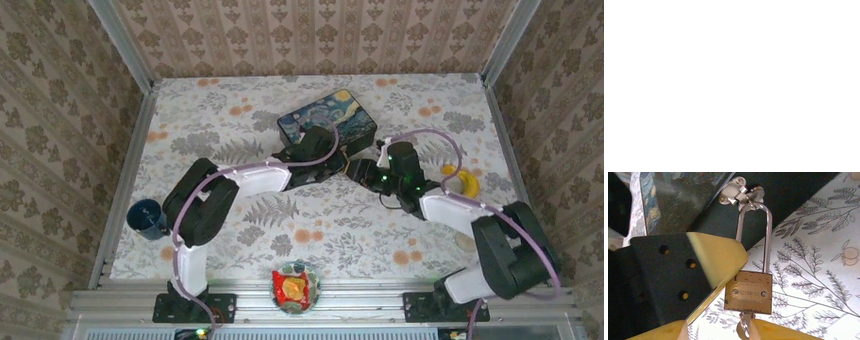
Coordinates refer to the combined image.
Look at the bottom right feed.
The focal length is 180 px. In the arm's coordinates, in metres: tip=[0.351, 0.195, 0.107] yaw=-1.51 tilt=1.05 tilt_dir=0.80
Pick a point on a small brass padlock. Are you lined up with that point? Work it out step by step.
Small brass padlock: pixel (748, 293)
Where the gripper would land, going straight down: (802, 319)
Error right in the picture: about 0.001 m
Error up in the picture: about 0.019 m
Picture right, in the arm's axes = (cos(yaw), sin(yaw)) = (cos(-1.51), sin(-1.51)) = (0.061, -0.998)
Picture up, in the arm's axes = (-sin(yaw), cos(yaw)) = (0.998, 0.061)
Move = error right * picture right + error up * picture up = 0.001 * (0.061, -0.998) + 0.019 * (0.998, 0.061) = (0.019, 0.000) m
Target = tip + move = (0.351, 0.195) + (0.019, 0.000) = (0.370, 0.195) m
Length of the move = sqrt(0.019^2 + 0.000^2) = 0.019 m
Lined up (within 0.02 m)? 0.019 < 0.02, so yes
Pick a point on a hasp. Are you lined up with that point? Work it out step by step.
Hasp: pixel (745, 192)
Where the gripper would land, going straight down: (802, 319)
Error right in the picture: about 0.003 m
Error up in the picture: about 0.090 m
Picture right, in the arm's axes = (cos(yaw), sin(yaw)) = (cos(-1.51), sin(-1.51)) = (0.061, -0.998)
Picture up, in the arm's axes = (-sin(yaw), cos(yaw)) = (0.998, 0.061)
Move = error right * picture right + error up * picture up = 0.003 * (0.061, -0.998) + 0.090 * (0.998, 0.061) = (0.090, 0.002) m
Target = tip + move = (0.351, 0.195) + (0.090, 0.002) = (0.441, 0.197) m
Length of the move = sqrt(0.090^2 + 0.002^2) = 0.090 m
Lined up (within 0.02 m)? 0.090 >= 0.02, so no
